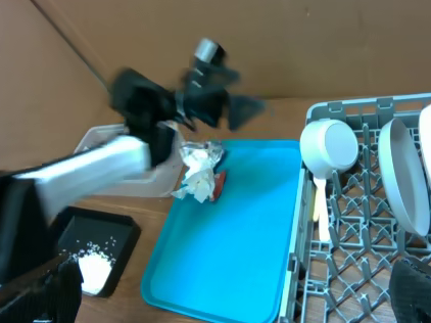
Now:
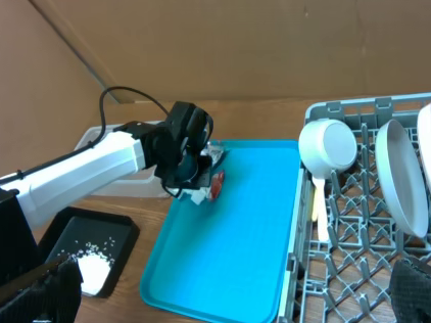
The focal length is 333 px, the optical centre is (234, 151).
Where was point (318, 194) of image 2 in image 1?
[319, 194]
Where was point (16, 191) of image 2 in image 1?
moved
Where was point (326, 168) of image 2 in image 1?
[327, 168]
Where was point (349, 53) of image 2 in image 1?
[351, 53]
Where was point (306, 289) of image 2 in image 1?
[307, 289]
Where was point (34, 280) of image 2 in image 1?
on the gripper
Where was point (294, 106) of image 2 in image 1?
[295, 106]
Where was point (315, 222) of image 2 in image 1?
[316, 222]
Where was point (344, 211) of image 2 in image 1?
[345, 211]
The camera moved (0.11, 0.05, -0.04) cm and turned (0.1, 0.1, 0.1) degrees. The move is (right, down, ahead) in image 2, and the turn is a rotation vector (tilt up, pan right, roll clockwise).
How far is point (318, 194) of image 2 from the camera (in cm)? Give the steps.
Match in image 1: (319, 194)
Lens distortion: small
Corrected for the turn = (319, 194) rotated by (-0.1, -0.1, -0.1) degrees = (318, 194)
Parallax in x = 318 − 318 = 0 px, too small to triangulate
Estimated depth ≈ 63.4 cm
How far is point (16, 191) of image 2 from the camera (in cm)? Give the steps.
Match in image 1: it moved, so can't triangulate
Estimated depth ≈ 37.2 cm
